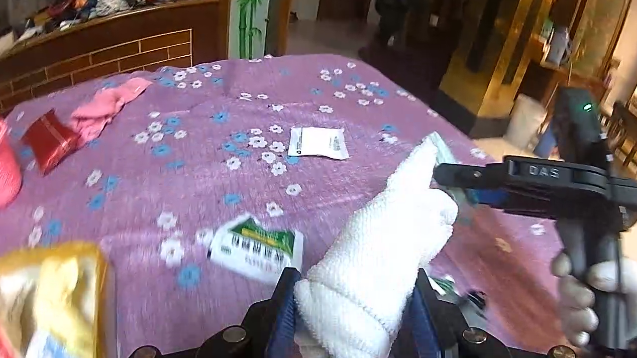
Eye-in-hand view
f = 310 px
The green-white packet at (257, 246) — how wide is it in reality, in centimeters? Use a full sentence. The green-white packet at (257, 246) is approximately 4.7 cm in width.
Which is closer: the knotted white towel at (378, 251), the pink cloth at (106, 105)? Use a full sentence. From the camera's viewpoint, the closer of the knotted white towel at (378, 251) and the pink cloth at (106, 105) is the knotted white towel.
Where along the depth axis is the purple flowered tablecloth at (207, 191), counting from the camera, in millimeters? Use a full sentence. The distance from the camera to the purple flowered tablecloth at (207, 191) is 311 mm.
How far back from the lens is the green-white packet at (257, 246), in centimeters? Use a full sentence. The green-white packet at (257, 246) is at a depth of 25.6 cm.
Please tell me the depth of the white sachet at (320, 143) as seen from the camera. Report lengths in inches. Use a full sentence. Measured from the camera, the white sachet at (320, 143) is 16.0 in away.
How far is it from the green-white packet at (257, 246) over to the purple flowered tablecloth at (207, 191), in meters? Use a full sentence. The estimated distance from the purple flowered tablecloth at (207, 191) to the green-white packet at (257, 246) is 0.106 m.
